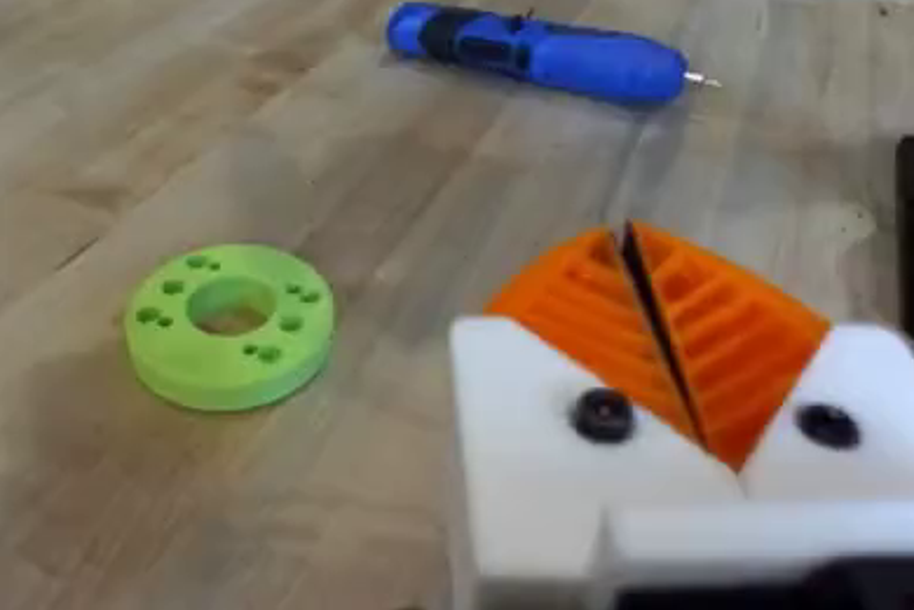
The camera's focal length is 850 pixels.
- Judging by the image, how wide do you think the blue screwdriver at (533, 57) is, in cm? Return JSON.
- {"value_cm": 4.2}
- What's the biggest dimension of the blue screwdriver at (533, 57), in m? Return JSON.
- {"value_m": 0.203}
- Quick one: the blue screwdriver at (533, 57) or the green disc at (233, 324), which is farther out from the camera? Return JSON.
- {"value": "blue screwdriver"}
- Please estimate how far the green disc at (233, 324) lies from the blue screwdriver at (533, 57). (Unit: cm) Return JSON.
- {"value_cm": 28.9}
